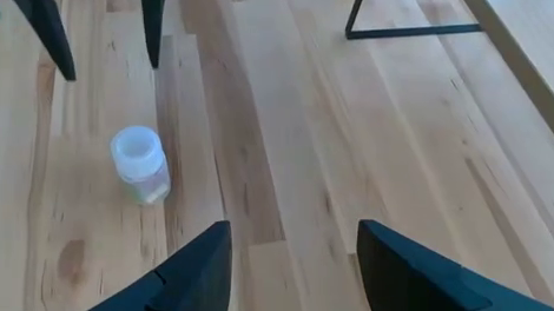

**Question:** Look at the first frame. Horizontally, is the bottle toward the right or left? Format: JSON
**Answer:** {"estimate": "left"}

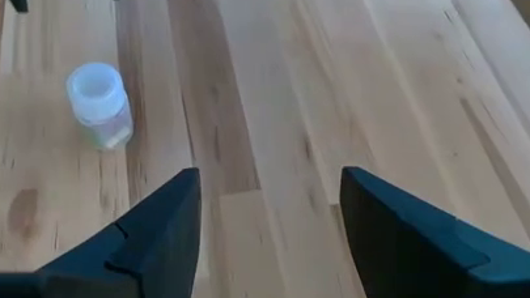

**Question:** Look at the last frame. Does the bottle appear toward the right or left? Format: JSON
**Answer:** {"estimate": "left"}

